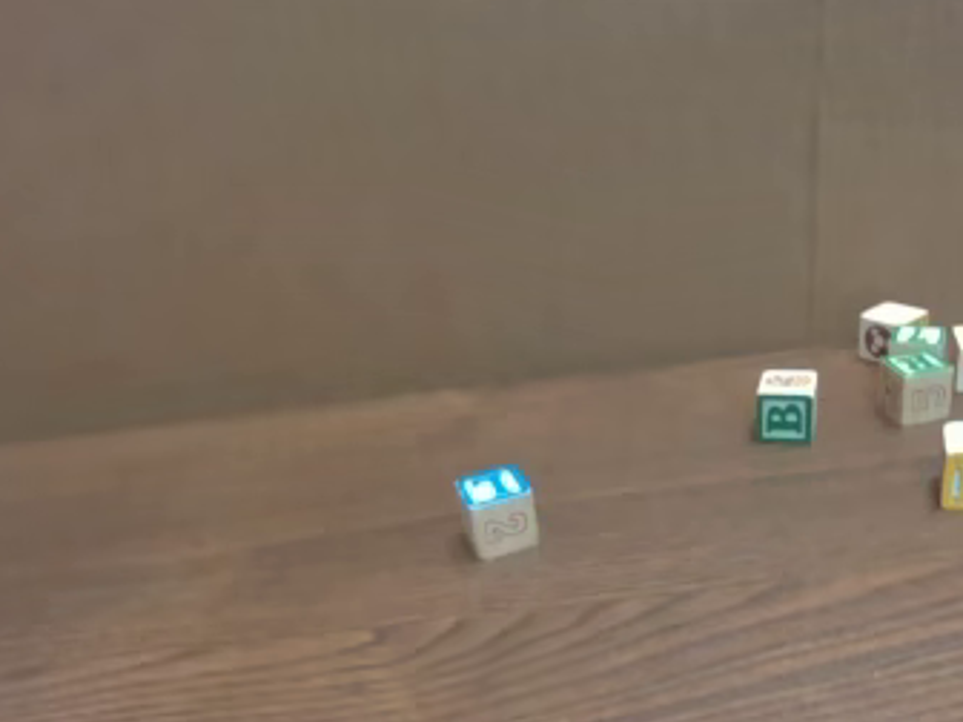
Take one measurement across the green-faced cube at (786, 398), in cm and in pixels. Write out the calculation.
Real size ≈ 3.9 cm
Endpoints: (786, 371), (786, 442)
Size in the image = 442 - 371 = 71 px
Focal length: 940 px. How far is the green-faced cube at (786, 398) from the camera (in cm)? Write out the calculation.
Depth = focal length · real size / size in the image = 940 · 3.9 / 71 = 51.6 cm
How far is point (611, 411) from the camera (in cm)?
57.2
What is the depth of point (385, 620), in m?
0.41
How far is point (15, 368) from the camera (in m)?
0.65
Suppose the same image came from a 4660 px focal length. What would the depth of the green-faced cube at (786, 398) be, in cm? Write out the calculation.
Depth = focal length · real size / size in the image = 4660 · 3.9 / 71 = 256.0 cm
